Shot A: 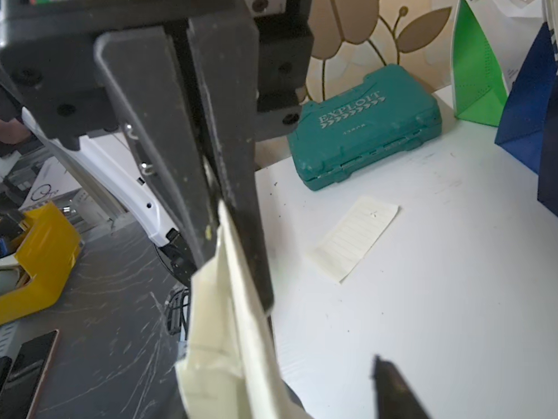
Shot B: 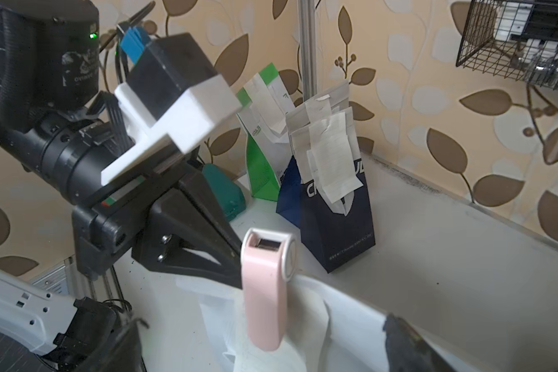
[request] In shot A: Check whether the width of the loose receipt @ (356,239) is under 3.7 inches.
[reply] Yes.
